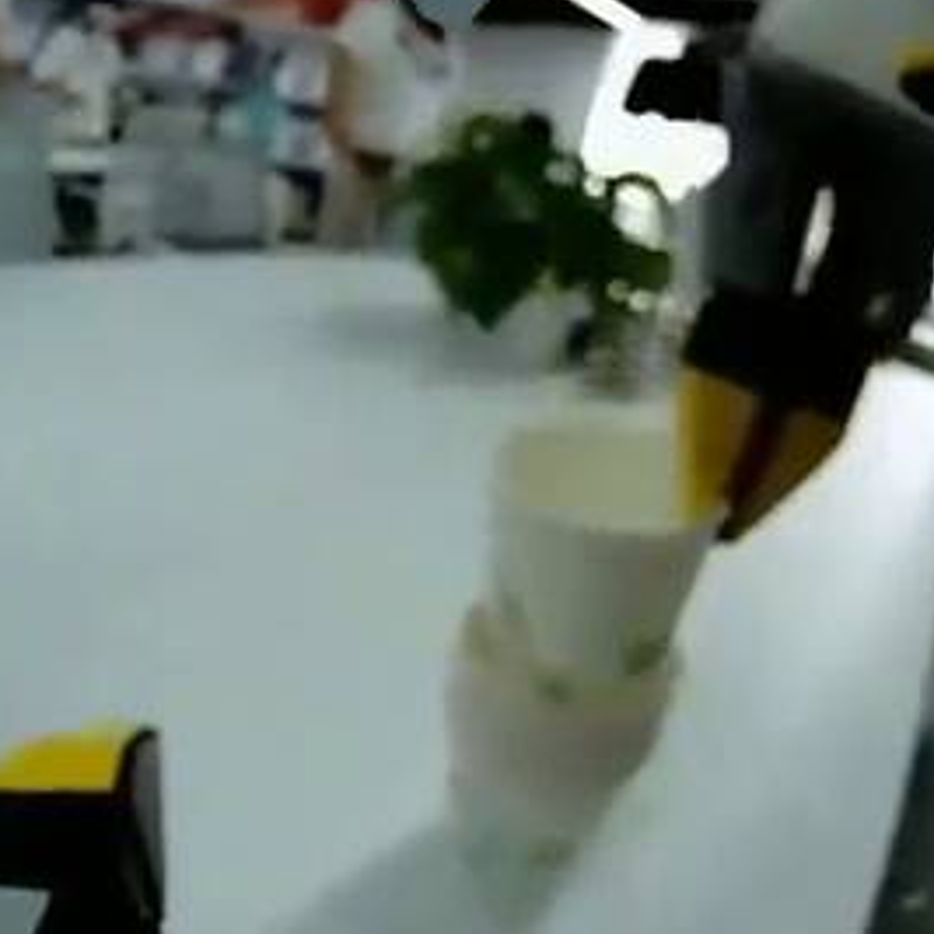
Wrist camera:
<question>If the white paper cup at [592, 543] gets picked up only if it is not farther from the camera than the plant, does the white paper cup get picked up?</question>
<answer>yes</answer>
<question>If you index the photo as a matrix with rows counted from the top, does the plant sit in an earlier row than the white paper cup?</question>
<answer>yes</answer>
